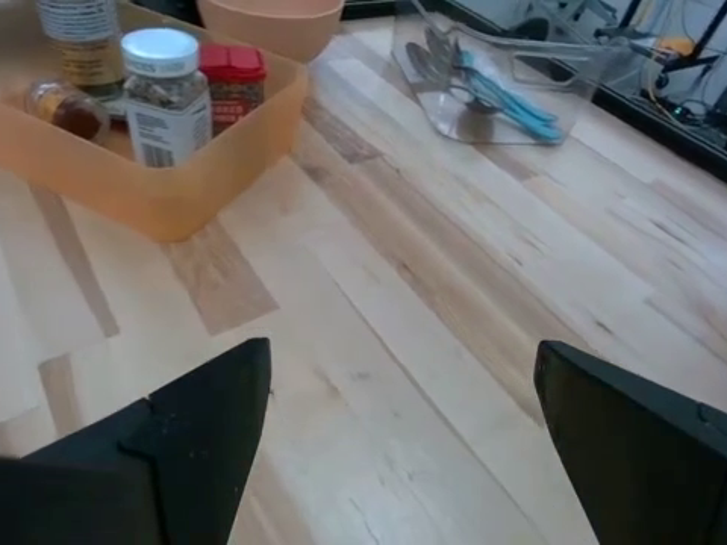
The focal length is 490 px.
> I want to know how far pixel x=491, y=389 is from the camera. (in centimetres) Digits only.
29.7
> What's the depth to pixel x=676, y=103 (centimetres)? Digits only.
292.5
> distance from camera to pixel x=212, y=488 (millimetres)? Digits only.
76
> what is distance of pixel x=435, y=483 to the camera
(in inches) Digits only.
9.9
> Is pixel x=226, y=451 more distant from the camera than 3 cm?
yes
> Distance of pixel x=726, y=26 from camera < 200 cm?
no
